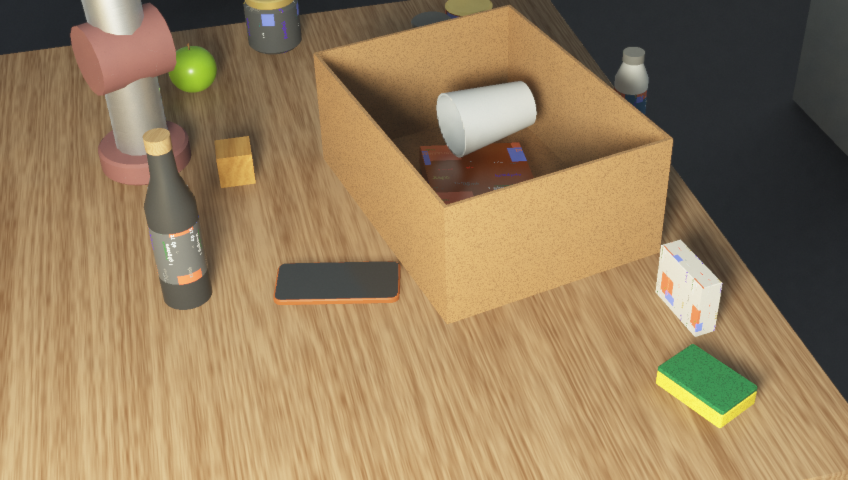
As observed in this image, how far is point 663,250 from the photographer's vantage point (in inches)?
53.95

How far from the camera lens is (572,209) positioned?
53.83 inches

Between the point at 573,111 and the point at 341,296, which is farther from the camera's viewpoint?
the point at 573,111

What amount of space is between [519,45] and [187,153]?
49.6 centimetres

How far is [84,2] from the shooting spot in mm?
1509

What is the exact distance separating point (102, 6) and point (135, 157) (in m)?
0.224

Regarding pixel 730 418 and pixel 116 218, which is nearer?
pixel 730 418

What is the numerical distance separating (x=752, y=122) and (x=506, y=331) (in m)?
2.302

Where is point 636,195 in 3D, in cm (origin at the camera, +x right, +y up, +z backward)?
(25.5, 5.3, -140.2)

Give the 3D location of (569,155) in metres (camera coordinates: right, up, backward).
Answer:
(0.202, 0.117, -1.620)

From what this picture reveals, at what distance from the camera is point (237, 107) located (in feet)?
5.879

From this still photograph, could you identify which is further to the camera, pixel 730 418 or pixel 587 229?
pixel 587 229

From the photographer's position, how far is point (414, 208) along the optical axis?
4.495 ft

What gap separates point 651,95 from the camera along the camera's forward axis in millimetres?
3590

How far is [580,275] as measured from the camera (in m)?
1.437

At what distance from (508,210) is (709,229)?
1.097 ft

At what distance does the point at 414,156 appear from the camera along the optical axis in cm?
166.4
